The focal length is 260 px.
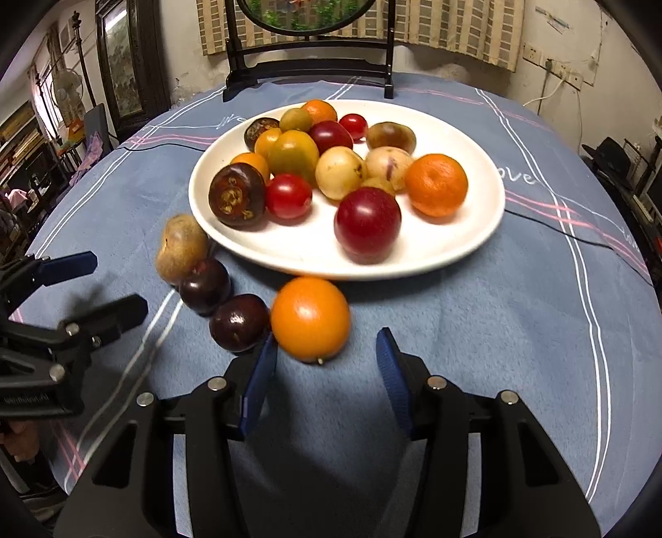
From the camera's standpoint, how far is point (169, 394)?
10.9 cm

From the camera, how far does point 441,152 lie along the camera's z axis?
21.7 centimetres

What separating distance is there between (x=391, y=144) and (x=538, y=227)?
0.503ft

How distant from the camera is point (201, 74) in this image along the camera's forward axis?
3.294 feet

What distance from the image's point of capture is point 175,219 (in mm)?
140

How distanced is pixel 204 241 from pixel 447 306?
0.492ft

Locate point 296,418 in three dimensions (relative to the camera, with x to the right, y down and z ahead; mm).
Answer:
(-14, 69, 104)

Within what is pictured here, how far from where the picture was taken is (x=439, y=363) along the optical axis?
0.115 metres

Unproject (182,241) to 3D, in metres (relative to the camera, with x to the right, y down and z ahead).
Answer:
(-0.085, -0.017, 0.132)

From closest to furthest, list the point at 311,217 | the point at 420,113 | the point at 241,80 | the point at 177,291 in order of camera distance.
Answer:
the point at 177,291 < the point at 311,217 < the point at 420,113 < the point at 241,80

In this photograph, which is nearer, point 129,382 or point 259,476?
point 259,476

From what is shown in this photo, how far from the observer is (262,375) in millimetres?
92

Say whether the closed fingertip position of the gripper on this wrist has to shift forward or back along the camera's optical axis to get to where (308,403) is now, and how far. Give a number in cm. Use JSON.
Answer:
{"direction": "back", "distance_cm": 2.1}

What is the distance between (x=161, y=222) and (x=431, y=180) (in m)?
0.222

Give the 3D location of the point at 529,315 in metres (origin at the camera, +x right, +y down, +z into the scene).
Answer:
(0.131, 0.029, 0.125)

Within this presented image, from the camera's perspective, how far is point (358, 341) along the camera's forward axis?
126 millimetres

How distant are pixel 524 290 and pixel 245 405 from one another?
0.177 metres

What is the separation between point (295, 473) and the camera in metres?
0.087

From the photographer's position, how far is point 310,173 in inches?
6.89

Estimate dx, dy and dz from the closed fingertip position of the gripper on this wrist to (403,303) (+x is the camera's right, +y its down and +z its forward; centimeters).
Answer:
(4.1, -1.8, 0.8)

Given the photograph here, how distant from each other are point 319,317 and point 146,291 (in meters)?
0.136

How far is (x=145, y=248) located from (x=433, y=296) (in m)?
0.220

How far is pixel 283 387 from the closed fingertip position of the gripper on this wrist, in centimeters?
3.4

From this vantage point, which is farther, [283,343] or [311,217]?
[311,217]

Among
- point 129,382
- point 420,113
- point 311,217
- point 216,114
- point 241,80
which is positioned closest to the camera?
point 129,382

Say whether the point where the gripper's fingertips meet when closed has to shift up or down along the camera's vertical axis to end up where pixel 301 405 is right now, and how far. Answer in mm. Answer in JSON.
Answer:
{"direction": "down", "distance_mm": 27}

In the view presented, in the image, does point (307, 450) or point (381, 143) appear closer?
point (307, 450)
